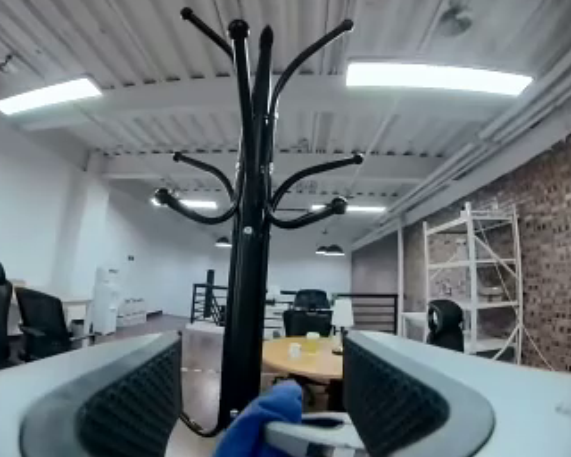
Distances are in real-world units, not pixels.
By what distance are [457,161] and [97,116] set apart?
12.832ft

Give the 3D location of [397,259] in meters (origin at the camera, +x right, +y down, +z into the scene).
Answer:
(2.088, 0.598, 4.924)

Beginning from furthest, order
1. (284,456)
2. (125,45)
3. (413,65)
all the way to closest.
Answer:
(125,45), (413,65), (284,456)

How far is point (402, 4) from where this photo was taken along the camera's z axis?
4.433 ft

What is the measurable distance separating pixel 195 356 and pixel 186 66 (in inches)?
141.88

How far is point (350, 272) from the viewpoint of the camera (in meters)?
4.91

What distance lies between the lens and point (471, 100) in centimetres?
199.6

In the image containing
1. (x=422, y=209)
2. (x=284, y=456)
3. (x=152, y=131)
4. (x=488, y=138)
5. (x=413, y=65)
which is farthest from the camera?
(x=422, y=209)

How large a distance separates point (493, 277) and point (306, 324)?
1982 millimetres

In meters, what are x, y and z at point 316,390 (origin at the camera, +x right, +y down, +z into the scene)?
(0.331, 1.623, 2.524)

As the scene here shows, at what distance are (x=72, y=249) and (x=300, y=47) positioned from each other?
3896mm

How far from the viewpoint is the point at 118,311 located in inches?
169.25

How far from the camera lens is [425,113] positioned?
2.04 meters

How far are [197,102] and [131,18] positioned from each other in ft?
2.84

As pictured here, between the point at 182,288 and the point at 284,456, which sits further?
the point at 182,288

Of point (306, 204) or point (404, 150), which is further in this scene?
point (306, 204)

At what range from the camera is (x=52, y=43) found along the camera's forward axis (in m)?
1.46

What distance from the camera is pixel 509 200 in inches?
96.99

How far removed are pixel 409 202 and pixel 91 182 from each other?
4.94m

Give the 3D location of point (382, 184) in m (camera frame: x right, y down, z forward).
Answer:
(1.632, -0.716, 4.378)

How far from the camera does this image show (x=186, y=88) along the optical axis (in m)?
2.12

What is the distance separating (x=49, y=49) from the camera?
4.946ft

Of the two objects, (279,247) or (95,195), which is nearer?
(95,195)
